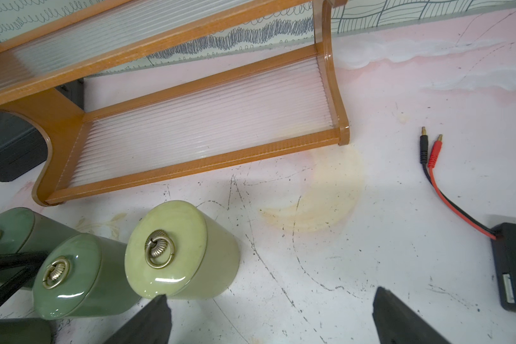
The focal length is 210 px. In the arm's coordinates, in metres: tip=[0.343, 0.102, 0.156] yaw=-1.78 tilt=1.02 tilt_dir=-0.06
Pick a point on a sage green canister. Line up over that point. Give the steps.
Sage green canister: at (81, 287)
Where the gripper would land: (303, 313)
Offset right in the picture ≈ -0.197 m
Offset up in the picture ≈ 0.017 m
Picture right, in the arm's axes = (cos(yaw), sin(yaw)) = (cos(-1.78), sin(-1.78)) = (-0.208, -0.978)
Picture up, in the arm's axes = (-sin(yaw), cos(yaw)) = (0.978, -0.208)
Move = offset right * picture right + offset up * picture up = -0.197 * (-0.208, -0.978) + 0.017 * (0.978, -0.208) = (0.058, 0.189) m
New position = tip + move = (0.343, 0.102) + (0.058, 0.189) = (0.401, 0.291) m
Distance to move = sqrt(0.058^2 + 0.189^2) = 0.198 m
Lined up before the move (within 0.02 m)? 0.198 >= 0.02, so no
